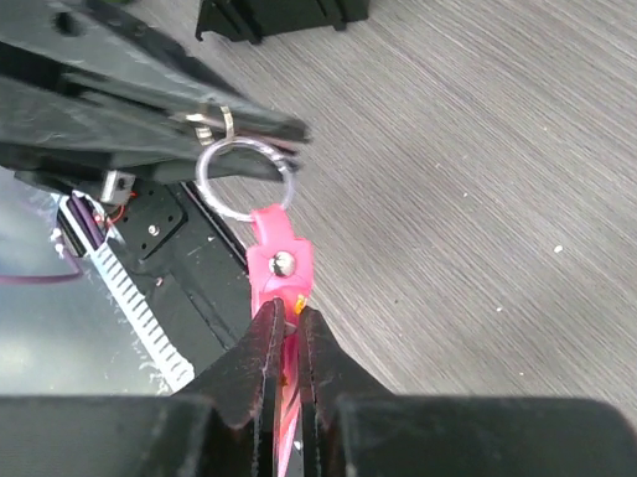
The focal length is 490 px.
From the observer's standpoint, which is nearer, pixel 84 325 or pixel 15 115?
pixel 15 115

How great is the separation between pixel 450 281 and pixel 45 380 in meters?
0.428

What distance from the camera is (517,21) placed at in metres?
0.411

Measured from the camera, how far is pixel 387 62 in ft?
1.454

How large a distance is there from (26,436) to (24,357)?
0.583 m

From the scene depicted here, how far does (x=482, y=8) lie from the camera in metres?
0.424

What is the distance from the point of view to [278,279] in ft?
0.468

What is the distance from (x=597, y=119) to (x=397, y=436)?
0.410 metres

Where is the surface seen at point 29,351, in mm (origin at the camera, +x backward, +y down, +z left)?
(-513, 124, 318)

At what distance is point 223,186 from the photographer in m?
0.475

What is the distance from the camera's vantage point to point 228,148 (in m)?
0.163

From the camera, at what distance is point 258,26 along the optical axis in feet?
1.557

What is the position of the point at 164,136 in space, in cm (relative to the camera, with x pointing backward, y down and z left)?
(-16.1, -3.4, 5.1)

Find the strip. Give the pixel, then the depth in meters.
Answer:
(276,264), 0.143 meters

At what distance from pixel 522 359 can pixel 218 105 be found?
0.299 meters

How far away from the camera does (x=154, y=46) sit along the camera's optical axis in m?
0.195

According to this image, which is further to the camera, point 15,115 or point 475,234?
point 475,234

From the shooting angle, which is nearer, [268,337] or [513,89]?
[268,337]
